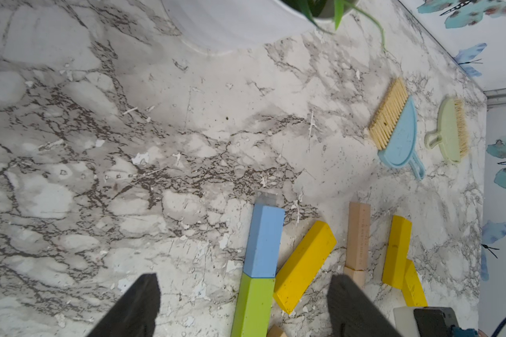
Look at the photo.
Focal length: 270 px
To grasp the yellow bar at pixel (x=297, y=273), the gripper must open about 3.4 cm.
The length of the yellow bar at pixel (x=297, y=273) is about 9.2 cm.
From where the picture was taken, the yellow bar at pixel (x=297, y=273) is about 26.7 cm away.
From where the picture was taken, the blue plastic dustpan is about 40.3 cm away.
